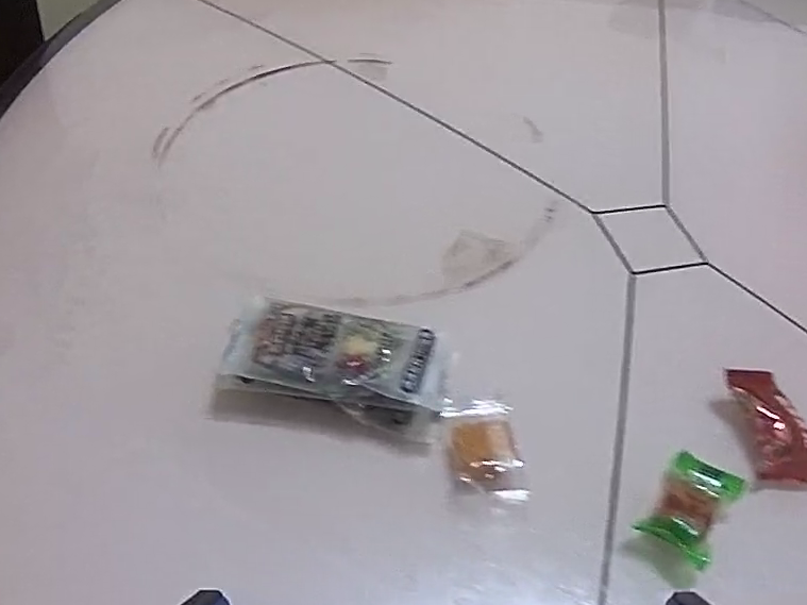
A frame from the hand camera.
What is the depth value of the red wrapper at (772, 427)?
30.9 cm.

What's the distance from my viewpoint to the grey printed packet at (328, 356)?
It's 29.2 cm away.

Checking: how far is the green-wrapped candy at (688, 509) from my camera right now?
Estimated at 27.8 cm.

